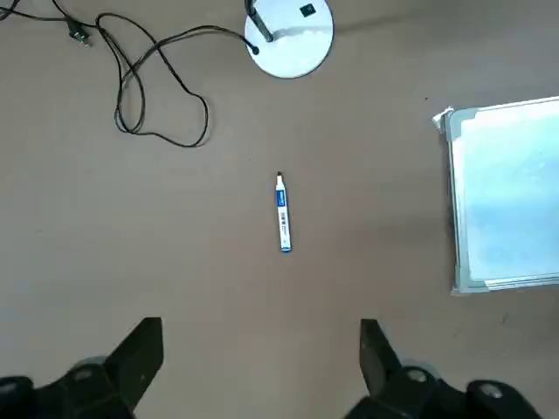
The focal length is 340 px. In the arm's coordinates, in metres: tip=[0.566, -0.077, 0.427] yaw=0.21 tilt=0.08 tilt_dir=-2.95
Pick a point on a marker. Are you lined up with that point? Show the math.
Marker: pixel (281, 215)
Spot straight below the gripper: (299, 212)
Gap right in the image ≈ -0.029 m
Gap up in the image ≈ -0.003 m
Image right, in the arm's axes = (cos(yaw), sin(yaw)) = (cos(0.21), sin(0.21)) = (0.978, 0.208)
Image up, in the arm's axes = (-sin(yaw), cos(yaw)) = (-0.208, 0.978)
Move = gap right · image right + gap up · image up = -0.029 · (0.978, 0.208) + (-0.003) · (-0.208, 0.978) = (-0.028, -0.009) m
Target = tip + move = (0.566, -0.077) + (-0.028, -0.009) = (0.538, -0.086) m
Length of the move = √((-0.028)² + (-0.009)²) = 0.029 m
Lined up (within 0.02 m)? 0.029 ≥ 0.02, so no
